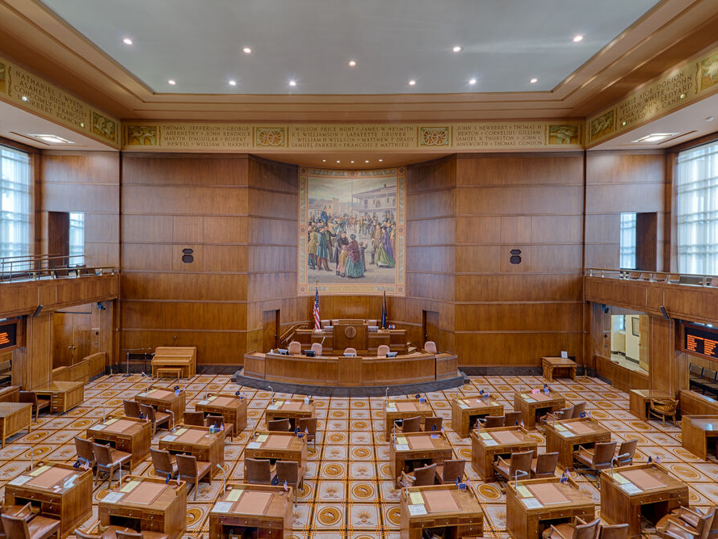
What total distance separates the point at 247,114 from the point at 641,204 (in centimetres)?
1248

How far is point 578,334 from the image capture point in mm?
13287

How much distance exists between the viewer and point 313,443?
26.0 feet

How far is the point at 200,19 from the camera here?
24.7ft

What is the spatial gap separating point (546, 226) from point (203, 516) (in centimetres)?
1205

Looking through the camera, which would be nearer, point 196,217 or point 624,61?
point 624,61

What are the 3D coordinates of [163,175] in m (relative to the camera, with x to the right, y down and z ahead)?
(-6.27, -3.00, 12.98)

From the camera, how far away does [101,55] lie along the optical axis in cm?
876

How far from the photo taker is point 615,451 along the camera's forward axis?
22.9ft

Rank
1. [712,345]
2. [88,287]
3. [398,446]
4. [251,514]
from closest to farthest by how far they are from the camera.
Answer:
[251,514] → [398,446] → [712,345] → [88,287]

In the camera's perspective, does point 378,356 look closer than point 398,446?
No

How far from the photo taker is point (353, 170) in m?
15.5

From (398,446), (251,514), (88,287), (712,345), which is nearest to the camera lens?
(251,514)

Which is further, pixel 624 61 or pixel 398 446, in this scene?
pixel 624 61

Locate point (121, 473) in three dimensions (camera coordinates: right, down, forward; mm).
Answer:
(-4007, 3445, 6811)

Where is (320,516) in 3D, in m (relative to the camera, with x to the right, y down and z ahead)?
(-0.56, 3.52, 5.82)

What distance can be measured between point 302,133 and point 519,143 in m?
6.75

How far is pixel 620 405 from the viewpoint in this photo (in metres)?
10.5

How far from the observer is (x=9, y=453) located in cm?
751

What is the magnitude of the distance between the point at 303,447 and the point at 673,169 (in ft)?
44.3

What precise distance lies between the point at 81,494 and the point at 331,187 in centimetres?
1203

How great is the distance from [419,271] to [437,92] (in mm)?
6114

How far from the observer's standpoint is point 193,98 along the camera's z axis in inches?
439
